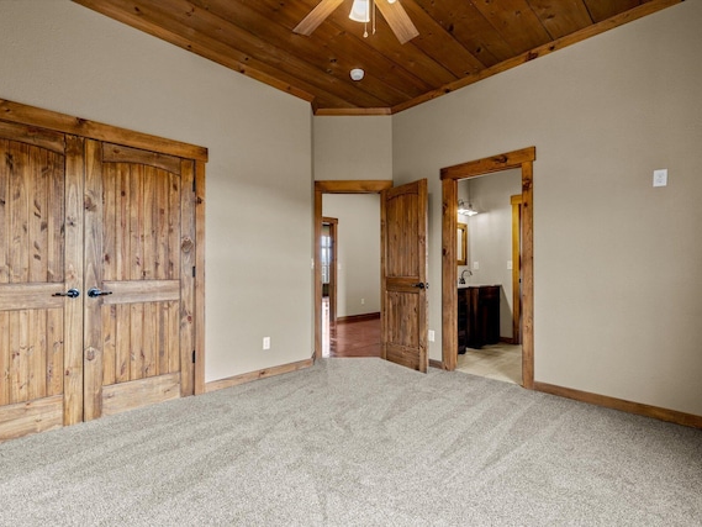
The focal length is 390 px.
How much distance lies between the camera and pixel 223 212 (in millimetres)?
3454

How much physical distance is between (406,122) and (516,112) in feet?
4.15

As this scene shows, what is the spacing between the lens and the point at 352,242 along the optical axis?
7.59 metres

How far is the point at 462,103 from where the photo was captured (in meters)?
3.92

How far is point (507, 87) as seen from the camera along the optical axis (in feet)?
11.7

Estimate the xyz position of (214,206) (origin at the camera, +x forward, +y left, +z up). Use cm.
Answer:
(338, 118, 49)

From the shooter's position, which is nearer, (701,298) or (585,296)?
(701,298)

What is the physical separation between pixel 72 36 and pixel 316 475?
318 cm

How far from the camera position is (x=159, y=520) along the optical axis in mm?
1638

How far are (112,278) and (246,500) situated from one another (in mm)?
1895

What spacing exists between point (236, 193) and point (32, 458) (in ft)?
7.60

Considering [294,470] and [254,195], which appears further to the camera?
[254,195]

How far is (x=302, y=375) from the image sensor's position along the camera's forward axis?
3785mm

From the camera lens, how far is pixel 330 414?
2804 mm

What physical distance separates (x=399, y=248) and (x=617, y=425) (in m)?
2.39

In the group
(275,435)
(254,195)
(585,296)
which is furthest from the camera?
(254,195)

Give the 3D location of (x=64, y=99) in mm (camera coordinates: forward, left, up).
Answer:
(2626, 1917, 1099)

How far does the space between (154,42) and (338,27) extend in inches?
56.5

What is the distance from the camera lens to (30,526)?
160cm

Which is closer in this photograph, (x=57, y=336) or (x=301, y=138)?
(x=57, y=336)

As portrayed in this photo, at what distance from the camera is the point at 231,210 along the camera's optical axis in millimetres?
3507

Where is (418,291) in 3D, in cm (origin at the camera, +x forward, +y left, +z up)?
(400, -69, -29)

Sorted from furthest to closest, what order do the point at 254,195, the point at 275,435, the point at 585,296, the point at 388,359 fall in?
1. the point at 388,359
2. the point at 254,195
3. the point at 585,296
4. the point at 275,435
